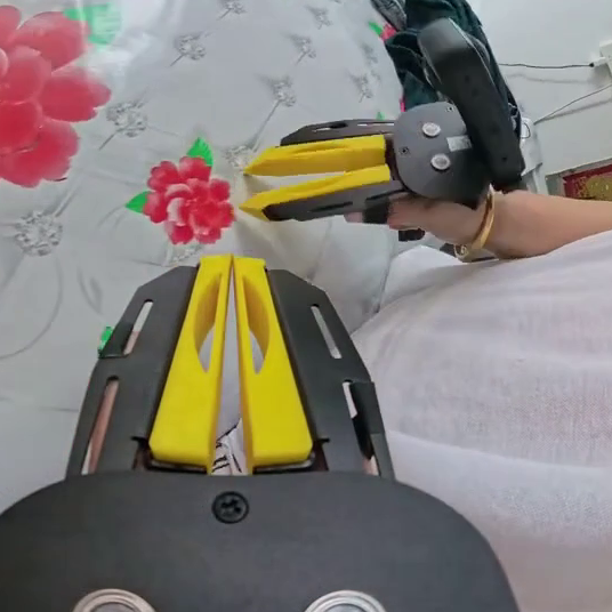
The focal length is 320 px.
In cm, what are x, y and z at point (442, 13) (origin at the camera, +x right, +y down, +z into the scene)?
(32.2, -57.0, 46.2)

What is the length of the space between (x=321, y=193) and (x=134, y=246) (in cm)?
12.9

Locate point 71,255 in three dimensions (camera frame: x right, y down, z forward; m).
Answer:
(-0.141, -0.028, 0.159)

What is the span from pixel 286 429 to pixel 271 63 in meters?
0.341

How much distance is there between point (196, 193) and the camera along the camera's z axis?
215 millimetres

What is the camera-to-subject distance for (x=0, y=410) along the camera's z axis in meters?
0.128

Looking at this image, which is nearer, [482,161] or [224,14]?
[482,161]

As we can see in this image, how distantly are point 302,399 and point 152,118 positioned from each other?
0.735 ft

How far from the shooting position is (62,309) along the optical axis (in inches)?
6.12

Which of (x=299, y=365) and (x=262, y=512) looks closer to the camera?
(x=262, y=512)

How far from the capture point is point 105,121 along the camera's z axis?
0.168m

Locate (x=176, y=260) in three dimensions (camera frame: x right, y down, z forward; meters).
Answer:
(-0.087, -0.030, 0.204)

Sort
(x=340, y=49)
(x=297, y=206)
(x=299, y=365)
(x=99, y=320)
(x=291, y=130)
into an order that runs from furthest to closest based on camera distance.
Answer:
(x=340, y=49), (x=291, y=130), (x=297, y=206), (x=99, y=320), (x=299, y=365)

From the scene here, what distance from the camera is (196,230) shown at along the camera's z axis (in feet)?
0.704

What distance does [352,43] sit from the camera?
0.380 metres

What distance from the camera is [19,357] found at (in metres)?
0.138

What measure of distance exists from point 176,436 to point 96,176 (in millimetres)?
187

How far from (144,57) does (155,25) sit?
45mm

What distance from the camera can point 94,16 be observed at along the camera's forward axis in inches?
5.94

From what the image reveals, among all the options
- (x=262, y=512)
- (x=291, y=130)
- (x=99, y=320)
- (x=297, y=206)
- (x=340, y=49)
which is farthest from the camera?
(x=340, y=49)

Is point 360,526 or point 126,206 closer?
point 360,526

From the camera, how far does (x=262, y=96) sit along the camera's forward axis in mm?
259

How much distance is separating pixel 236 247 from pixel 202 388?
0.176 metres
